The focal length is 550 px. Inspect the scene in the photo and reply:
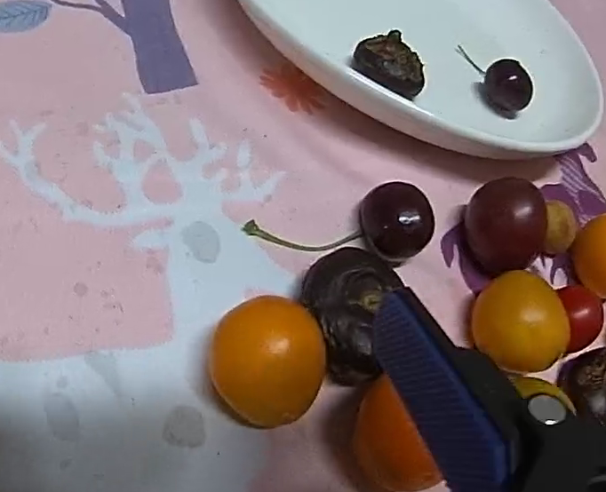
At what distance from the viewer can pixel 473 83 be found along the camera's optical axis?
0.30 meters

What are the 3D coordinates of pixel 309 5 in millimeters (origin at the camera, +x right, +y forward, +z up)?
(8, 286, 132)

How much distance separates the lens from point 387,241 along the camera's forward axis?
0.20m

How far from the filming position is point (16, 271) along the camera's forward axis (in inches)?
6.29

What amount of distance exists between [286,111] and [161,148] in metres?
0.06

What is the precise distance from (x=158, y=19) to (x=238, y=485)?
0.691ft

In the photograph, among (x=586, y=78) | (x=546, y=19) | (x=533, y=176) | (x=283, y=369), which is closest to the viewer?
(x=283, y=369)

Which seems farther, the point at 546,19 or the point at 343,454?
the point at 546,19

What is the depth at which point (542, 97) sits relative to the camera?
314 millimetres

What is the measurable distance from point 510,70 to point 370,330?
0.17m

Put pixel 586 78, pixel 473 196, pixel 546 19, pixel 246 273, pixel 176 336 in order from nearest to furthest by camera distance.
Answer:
1. pixel 176 336
2. pixel 246 273
3. pixel 473 196
4. pixel 586 78
5. pixel 546 19

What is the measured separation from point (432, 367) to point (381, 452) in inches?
2.45

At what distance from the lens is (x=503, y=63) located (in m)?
0.27

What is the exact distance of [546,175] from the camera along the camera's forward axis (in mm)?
282

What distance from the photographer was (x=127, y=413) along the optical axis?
0.499 ft

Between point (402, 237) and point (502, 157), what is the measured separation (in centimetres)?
8.1

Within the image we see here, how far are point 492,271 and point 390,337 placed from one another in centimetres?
12.6

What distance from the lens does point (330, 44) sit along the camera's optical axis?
0.885ft

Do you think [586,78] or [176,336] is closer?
[176,336]

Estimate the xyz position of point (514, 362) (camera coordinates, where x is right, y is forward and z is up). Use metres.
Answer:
(0.080, 0.190, -0.045)

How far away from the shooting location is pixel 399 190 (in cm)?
20.3

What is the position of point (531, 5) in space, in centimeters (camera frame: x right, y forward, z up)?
(17.9, 35.3, 16.2)

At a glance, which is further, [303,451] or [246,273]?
[246,273]
